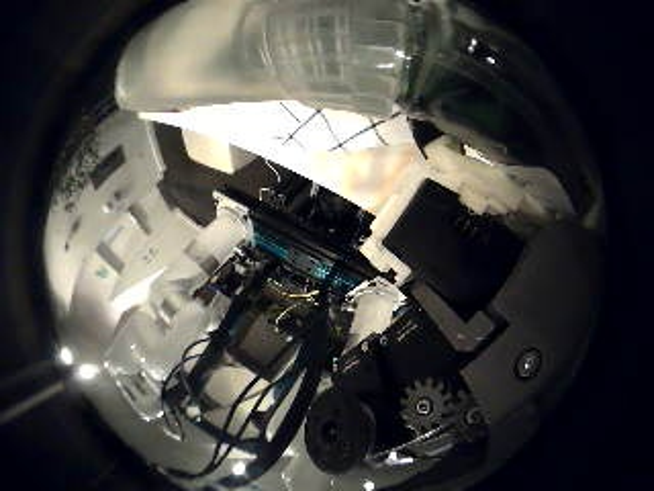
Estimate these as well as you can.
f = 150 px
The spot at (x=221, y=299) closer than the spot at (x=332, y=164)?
No
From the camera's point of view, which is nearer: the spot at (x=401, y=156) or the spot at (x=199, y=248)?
The spot at (x=401, y=156)
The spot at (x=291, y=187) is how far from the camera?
Approximately 361 millimetres
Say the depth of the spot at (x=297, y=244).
Approximately 376 millimetres
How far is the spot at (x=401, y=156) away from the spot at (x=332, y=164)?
Approximately 122 millimetres
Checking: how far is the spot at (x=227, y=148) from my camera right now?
Approximately 678 millimetres
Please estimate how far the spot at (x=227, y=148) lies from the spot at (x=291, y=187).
Approximately 664 millimetres
